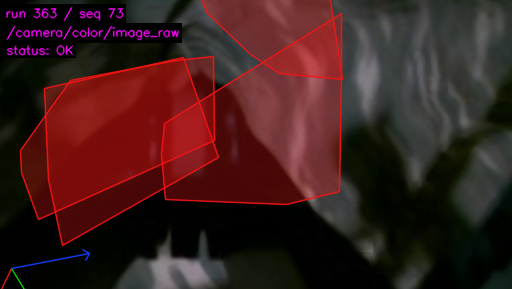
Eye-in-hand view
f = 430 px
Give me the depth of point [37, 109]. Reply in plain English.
From the viewpoint of this photo, point [37, 109] is 5.7 inches away.
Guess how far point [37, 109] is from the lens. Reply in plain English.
From where the picture was taken, point [37, 109] is about 5.7 inches away.
